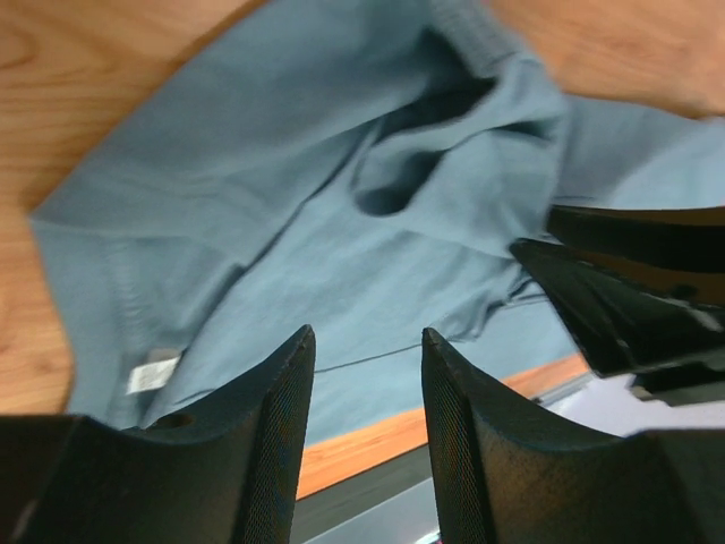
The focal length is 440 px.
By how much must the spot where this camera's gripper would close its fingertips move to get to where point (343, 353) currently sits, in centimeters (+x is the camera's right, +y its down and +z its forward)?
(-1.6, 3.0, 13.8)

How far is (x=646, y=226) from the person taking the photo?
8.14 inches

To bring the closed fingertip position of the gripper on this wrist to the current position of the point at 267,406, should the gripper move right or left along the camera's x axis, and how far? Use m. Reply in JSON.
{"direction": "left", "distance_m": 0.018}

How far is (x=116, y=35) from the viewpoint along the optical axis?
123 mm

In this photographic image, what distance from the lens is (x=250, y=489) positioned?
0.227 ft

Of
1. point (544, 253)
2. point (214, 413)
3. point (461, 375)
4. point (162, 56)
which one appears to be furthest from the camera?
point (544, 253)

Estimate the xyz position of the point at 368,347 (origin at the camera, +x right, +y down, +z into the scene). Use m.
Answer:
(-0.001, 0.049, 0.299)

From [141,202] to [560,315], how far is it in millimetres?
199

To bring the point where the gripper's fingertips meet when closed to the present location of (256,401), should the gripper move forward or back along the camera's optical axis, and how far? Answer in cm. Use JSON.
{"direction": "back", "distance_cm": 6.5}

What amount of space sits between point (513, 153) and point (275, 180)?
11.5cm

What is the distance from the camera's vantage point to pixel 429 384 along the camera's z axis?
0.12 metres

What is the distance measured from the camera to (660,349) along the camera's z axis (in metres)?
0.19

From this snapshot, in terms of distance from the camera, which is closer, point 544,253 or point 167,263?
point 167,263

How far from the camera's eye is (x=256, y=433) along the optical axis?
0.07 meters

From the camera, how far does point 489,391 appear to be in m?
0.09

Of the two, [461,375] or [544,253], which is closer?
[461,375]

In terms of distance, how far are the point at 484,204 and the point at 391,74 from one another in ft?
0.30

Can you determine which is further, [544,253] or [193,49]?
[544,253]

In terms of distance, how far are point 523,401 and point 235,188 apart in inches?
5.16

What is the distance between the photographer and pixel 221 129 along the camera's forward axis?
15.1cm

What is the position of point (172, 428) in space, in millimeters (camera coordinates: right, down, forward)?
(-30, 23, 67)

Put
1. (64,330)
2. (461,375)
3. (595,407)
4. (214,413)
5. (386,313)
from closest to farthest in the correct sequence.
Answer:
(214,413), (461,375), (64,330), (386,313), (595,407)

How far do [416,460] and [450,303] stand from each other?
31.1 cm

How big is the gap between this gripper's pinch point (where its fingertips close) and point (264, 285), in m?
0.08

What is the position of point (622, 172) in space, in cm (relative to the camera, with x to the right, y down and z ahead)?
(18.1, -7.3, 31.4)

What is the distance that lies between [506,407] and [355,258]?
0.16 meters

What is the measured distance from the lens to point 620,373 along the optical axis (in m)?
0.21
